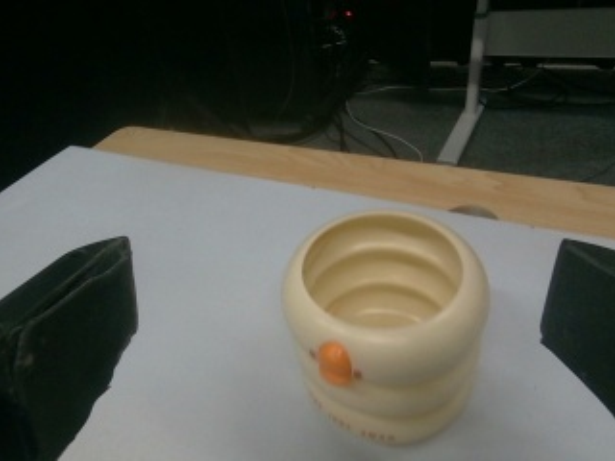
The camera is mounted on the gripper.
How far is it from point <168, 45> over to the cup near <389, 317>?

150.8 cm

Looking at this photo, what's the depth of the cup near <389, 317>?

26.3 cm

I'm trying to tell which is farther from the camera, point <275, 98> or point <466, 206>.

Point <275, 98>

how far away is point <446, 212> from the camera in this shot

37.6 cm

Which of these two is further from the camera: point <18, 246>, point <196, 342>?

Point <18, 246>

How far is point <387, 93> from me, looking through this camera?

196.1 cm

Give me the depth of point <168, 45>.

147.1 cm

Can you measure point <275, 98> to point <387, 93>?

60.4 cm

